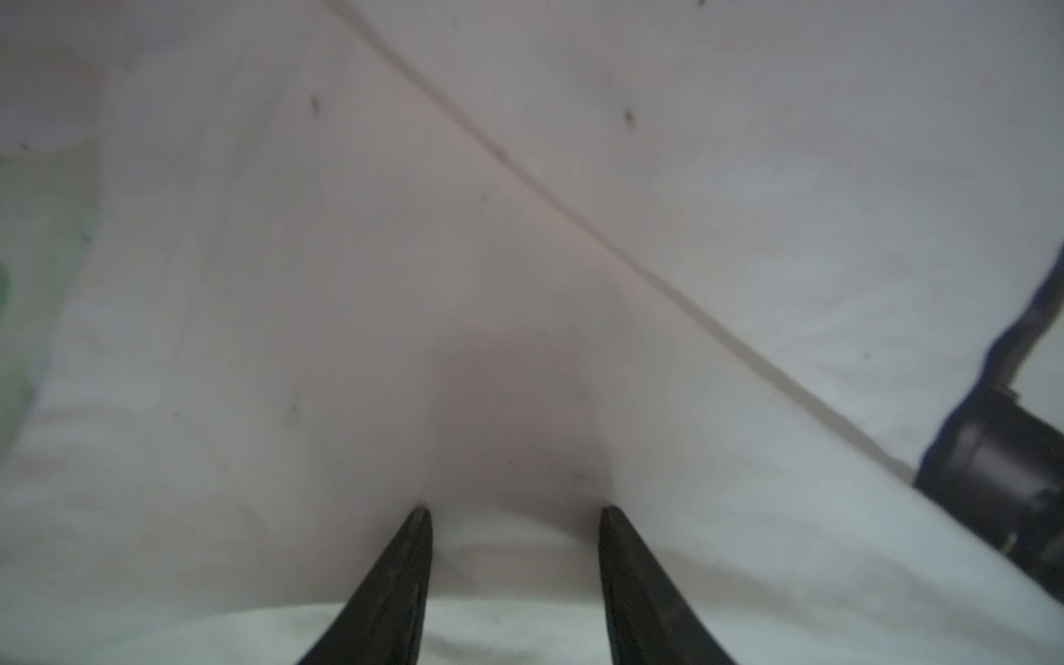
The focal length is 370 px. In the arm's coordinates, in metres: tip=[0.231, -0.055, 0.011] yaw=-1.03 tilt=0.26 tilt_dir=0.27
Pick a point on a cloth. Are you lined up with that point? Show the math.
Cloth: at (356, 331)
Spot straight below the gripper: (514, 522)
Error right in the image ≈ -0.036 m
Error up in the image ≈ 0.049 m
Image right, in the arm's axes = (cos(yaw), sin(yaw)) = (cos(-1.03), sin(-1.03)) = (0.515, -0.857)
Image up, in the arm's axes = (-sin(yaw), cos(yaw)) = (0.857, 0.515)
Move = error right * image right + error up * image up = -0.036 * (0.515, -0.857) + 0.049 * (0.857, 0.515) = (0.023, 0.056) m
New position = tip + move = (0.231, -0.055) + (0.023, 0.056) = (0.254, 0.001) m
Length of the move = sqrt(0.023^2 + 0.056^2) = 0.061 m
Lined up (within 0.02 m)? 0.061 >= 0.02, so no
